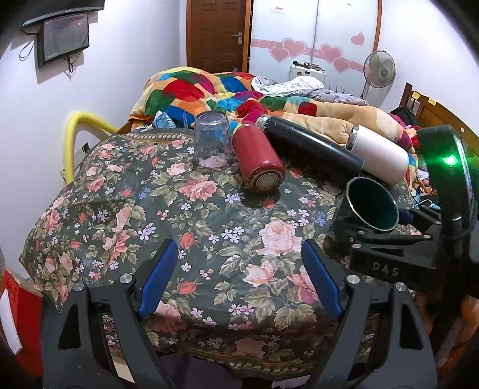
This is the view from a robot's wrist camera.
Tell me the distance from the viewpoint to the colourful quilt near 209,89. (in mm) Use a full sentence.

The colourful quilt near 209,89 has a depth from the camera of 757 millimetres.

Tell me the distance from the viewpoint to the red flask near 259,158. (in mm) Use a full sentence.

The red flask near 259,158 has a depth from the camera of 245 millimetres.

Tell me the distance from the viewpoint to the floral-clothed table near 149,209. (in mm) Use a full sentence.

The floral-clothed table near 149,209 has a depth from the camera of 253 millimetres.

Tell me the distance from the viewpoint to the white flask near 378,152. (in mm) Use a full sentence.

The white flask near 378,152 has a depth from the camera of 269 millimetres.

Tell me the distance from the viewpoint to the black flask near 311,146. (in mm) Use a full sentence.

The black flask near 311,146 has a depth from the camera of 281 millimetres.

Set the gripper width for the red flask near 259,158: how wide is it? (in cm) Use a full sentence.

The breadth of the red flask near 259,158 is about 5.7 centimetres.

